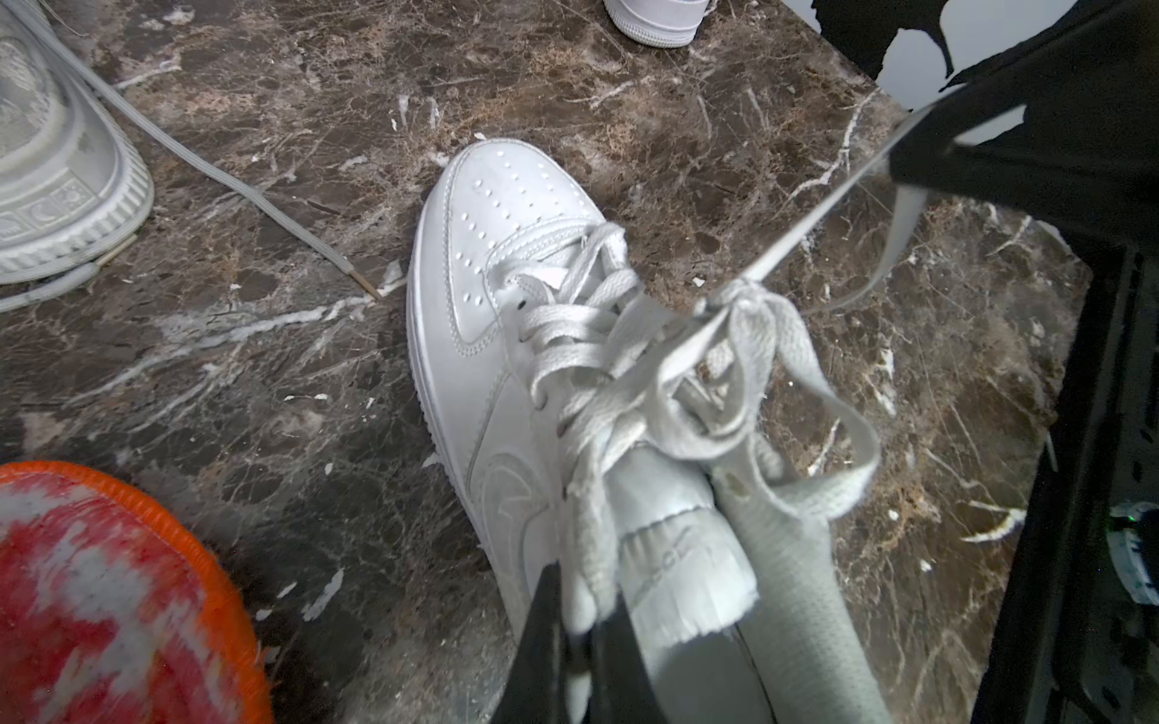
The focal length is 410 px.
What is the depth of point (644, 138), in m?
0.284
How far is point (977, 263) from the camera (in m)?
0.320
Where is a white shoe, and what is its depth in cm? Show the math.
Position in the image: (661, 23)
Edge pixels: (614, 24), (699, 24)
Size in pixels = 699 - 614 = 85 px
True size ~ 6.5 cm
Depth = focal length * true size / size in pixels = 410 * 6.5 / 85 = 31.4 cm
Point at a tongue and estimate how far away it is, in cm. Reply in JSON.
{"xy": [686, 571], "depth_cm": 9.5}
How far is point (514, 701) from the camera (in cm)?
6.0
